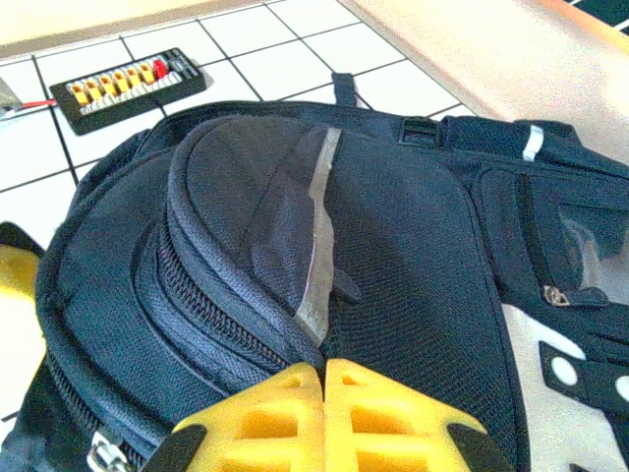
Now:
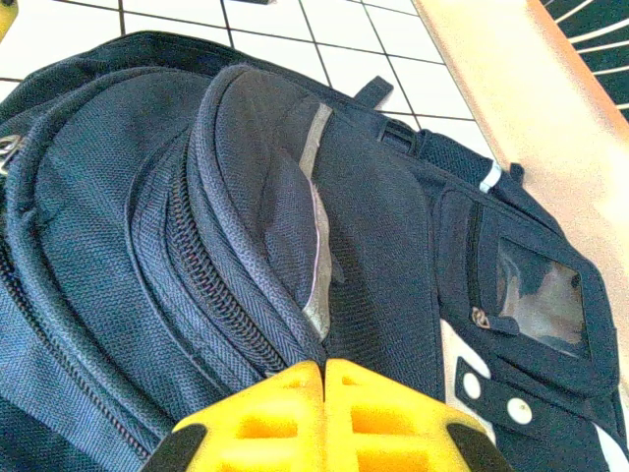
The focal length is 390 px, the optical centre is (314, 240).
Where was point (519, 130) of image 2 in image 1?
[514, 92]
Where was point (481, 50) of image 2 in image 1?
[438, 27]
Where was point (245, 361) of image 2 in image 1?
moved
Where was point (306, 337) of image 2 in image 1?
moved
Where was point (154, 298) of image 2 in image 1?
moved
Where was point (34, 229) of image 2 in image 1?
moved
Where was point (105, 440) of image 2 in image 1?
out of view
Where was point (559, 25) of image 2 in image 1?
out of view
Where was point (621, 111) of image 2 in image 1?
out of view
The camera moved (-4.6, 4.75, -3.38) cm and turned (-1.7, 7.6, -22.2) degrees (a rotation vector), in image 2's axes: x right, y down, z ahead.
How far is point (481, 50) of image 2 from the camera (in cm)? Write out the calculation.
In image 1: (438, 27)
Lens distortion: small
Without the rotation = (438, 27) rotated by (1.7, -7.6, 22.2) degrees = (456, 73)
Disparity in x = 456 − 481 = -25 px
Pixels from centre = 456 − 314 = 142 px
Depth = (focal length × move right − pixels from centre × move ahead) / disparity = (390 × (-4.6) − 142 × (-3.38)) / (-25) = (-1794 − (-479.96)) / (-25) = -1314.04 / (-25) = 52.6 cm
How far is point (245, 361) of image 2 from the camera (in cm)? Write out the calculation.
In image 1: it moved, so can't triangulate
Estimated depth ≈ 9.7 cm
